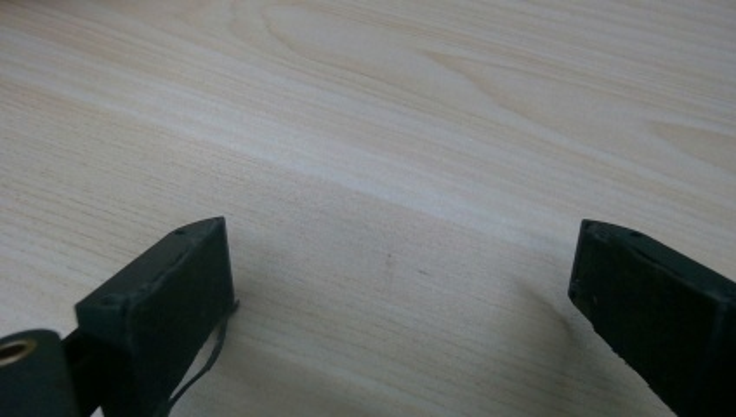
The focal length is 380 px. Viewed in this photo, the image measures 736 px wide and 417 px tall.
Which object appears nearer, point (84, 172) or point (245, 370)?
point (245, 370)

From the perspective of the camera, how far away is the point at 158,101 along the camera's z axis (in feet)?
0.42

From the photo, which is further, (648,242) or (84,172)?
(84,172)

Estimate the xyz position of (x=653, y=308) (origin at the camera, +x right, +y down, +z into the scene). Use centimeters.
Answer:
(5.0, 1.8, 6.6)

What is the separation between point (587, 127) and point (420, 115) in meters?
0.06

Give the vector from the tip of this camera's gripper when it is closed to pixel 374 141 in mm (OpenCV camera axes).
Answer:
(-7, -29, 14)

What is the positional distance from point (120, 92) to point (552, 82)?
0.16m

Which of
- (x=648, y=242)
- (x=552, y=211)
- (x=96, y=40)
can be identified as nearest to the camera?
(x=648, y=242)

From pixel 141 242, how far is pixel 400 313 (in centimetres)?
7.4

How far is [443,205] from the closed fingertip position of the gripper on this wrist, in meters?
0.02

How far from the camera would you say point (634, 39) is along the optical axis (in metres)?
0.16

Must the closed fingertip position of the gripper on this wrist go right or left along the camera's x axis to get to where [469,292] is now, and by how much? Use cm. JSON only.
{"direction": "right", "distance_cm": 1.9}

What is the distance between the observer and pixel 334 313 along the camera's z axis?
9.8 cm

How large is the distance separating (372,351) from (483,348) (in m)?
0.03

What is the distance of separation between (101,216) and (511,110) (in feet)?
0.45

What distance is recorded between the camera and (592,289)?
0.264 feet

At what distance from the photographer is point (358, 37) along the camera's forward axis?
0.15 m

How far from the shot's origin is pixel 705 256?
113 mm

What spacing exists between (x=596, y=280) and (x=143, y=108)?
0.14m

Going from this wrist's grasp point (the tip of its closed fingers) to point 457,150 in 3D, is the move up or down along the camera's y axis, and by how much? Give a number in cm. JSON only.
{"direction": "up", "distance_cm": 2.6}

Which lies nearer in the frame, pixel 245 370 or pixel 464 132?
pixel 245 370

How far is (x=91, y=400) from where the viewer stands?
0.06m

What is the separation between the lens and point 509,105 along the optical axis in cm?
13.8

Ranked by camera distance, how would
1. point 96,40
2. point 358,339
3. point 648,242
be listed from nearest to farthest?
1. point 648,242
2. point 358,339
3. point 96,40

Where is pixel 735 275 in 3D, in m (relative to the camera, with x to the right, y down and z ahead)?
(0.108, 0.020, 0.110)

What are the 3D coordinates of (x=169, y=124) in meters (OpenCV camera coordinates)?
(-0.066, -0.028, 0.125)

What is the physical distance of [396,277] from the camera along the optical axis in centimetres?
10.4
